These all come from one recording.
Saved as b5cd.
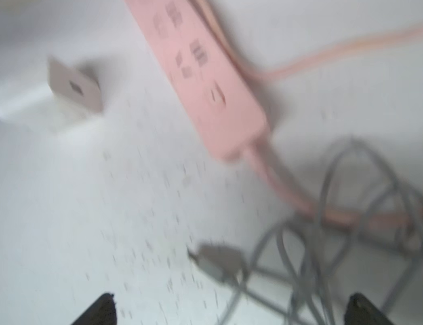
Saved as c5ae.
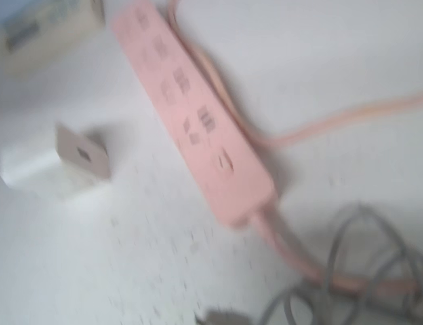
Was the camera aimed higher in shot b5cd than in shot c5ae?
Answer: No
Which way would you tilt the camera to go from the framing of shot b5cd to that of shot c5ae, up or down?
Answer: Up
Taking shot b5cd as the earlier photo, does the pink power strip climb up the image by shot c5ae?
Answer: No
